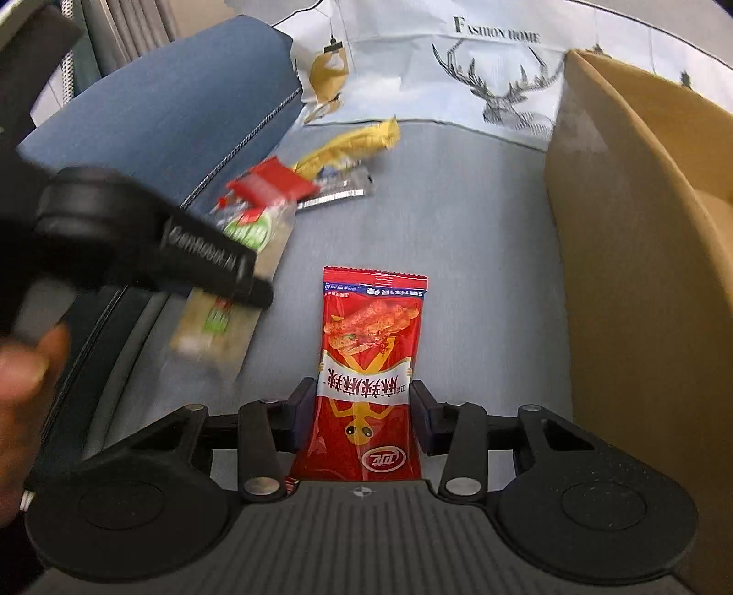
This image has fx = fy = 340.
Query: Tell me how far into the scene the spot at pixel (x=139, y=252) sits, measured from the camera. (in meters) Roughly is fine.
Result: 0.08 m
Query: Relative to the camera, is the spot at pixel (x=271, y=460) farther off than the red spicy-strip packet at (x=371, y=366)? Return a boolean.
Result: false
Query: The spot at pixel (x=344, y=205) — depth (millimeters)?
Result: 277 mm
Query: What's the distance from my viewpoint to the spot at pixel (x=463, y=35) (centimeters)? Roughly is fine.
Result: 35 cm
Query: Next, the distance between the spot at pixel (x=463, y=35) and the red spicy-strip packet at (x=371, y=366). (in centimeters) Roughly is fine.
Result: 47 cm
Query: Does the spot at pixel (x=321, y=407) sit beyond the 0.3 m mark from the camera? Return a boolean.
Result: false
